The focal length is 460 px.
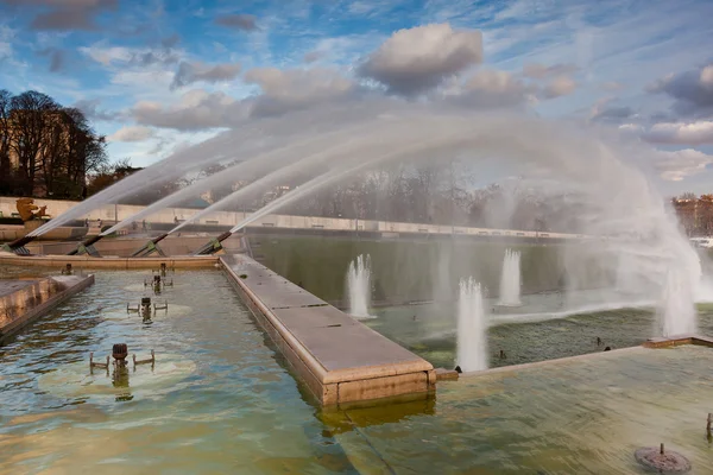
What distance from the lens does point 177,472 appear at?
5430 mm

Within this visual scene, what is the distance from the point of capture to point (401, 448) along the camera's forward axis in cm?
599

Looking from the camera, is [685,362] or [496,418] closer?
[496,418]

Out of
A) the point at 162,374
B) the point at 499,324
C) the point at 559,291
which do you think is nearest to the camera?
the point at 162,374

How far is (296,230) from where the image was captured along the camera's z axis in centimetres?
6372

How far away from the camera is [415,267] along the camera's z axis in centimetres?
4228

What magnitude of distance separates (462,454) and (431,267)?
124ft

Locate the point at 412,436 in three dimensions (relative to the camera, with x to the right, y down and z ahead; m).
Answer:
(0.77, 2.72, 6.32)

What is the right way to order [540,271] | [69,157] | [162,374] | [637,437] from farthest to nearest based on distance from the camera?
[69,157], [540,271], [162,374], [637,437]

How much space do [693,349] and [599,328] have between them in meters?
11.4

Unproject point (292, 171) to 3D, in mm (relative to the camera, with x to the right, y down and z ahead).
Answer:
(-2918, -3027, 21234)

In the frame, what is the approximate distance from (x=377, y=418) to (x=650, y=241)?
3493 cm

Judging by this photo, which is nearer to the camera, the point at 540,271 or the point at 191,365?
the point at 191,365

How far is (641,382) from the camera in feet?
28.1

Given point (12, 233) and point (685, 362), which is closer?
point (685, 362)

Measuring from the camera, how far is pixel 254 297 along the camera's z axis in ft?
46.3

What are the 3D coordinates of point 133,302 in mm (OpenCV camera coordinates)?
(-7641, 2221, 15867)

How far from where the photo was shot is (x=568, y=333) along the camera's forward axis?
810 inches

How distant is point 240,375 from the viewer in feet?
28.3

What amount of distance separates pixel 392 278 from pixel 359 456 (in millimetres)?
31393

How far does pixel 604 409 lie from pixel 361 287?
75.1 ft

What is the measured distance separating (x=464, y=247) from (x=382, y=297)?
33.6 meters

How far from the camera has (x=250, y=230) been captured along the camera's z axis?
60.9 metres
